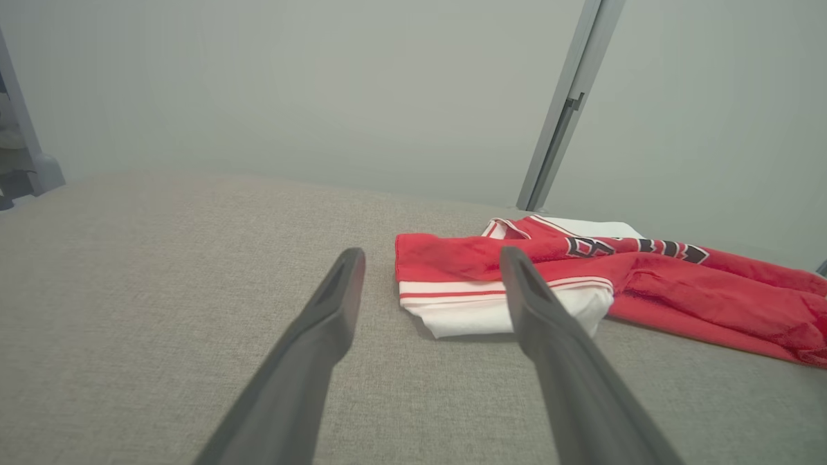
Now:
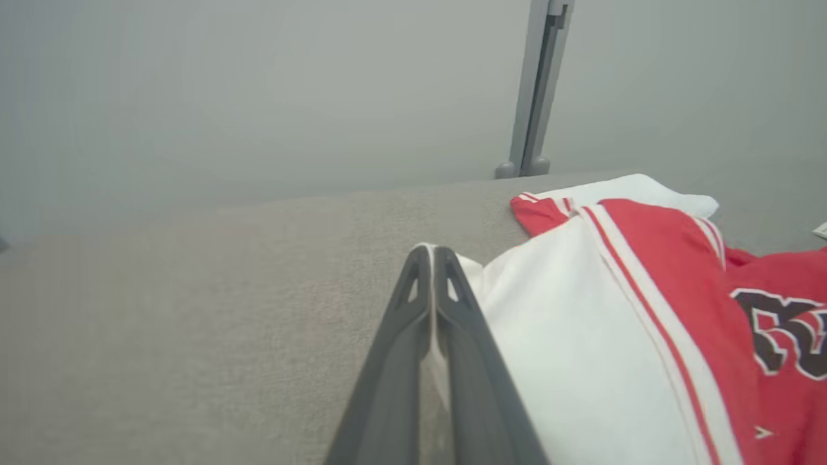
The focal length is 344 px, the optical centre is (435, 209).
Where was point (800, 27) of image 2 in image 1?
[769, 146]
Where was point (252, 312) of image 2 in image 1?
[337, 244]
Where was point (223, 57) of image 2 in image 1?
[312, 71]
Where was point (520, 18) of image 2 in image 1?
[547, 94]
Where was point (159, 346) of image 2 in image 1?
[270, 249]
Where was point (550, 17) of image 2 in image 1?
[569, 100]
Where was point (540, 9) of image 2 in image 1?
[562, 93]
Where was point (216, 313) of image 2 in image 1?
[309, 239]
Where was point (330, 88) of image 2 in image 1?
[387, 114]
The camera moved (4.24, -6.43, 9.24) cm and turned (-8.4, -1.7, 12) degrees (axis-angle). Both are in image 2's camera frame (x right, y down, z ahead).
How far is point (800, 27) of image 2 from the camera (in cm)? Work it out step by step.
Match in image 1: (769, 146)
Lens distortion: too large to triangulate
Depth ≈ 57.7 cm
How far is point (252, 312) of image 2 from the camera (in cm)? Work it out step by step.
Match in image 1: (337, 244)
Lens distortion: small
Without the rotation = (337, 244) rotated by (8.4, 1.7, -12) degrees = (353, 212)
Parallax in x = 353 − 252 = 101 px
Pixels from centre = 353 − 435 = -82 px
Depth = (focal length × move right − pixels from centre × move ahead) / parallax = (344 × 4.24 − (-82) × 9.24) / 101 = (1458.56 − (-757.68)) / 101 = 2216.24 / 101 = 21.9 cm
